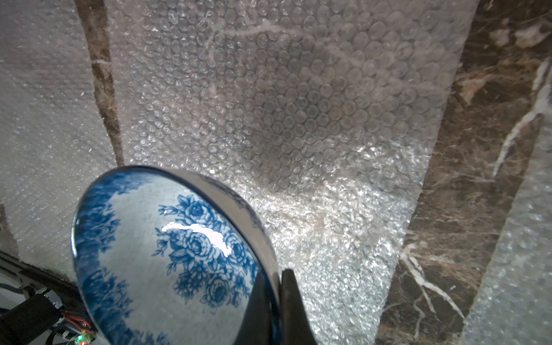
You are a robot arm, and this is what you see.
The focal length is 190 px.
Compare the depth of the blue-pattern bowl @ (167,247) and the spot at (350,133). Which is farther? the spot at (350,133)
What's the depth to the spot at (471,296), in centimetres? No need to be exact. approx. 16 centimetres
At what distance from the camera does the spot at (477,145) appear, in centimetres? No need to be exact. approx. 14 centimetres
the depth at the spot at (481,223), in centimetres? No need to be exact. approx. 15 centimetres
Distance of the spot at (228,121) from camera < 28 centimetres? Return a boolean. true
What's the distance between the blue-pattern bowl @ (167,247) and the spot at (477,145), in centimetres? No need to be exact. approx. 23 centimetres
